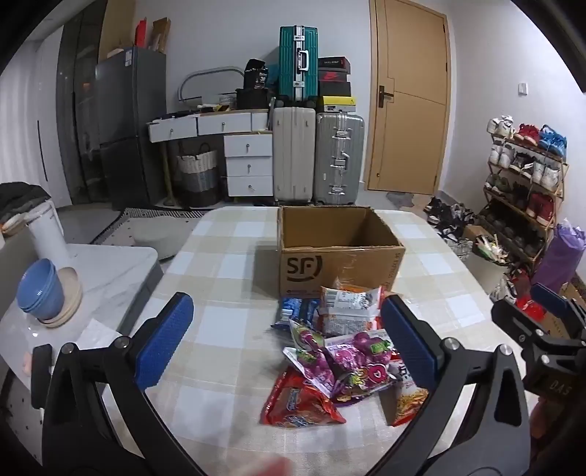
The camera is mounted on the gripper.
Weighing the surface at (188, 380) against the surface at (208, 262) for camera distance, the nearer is the surface at (188, 380).
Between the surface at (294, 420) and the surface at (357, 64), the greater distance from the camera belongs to the surface at (357, 64).
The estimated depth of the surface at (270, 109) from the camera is 1.72 metres.
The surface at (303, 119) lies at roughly 1.68 metres from the camera.
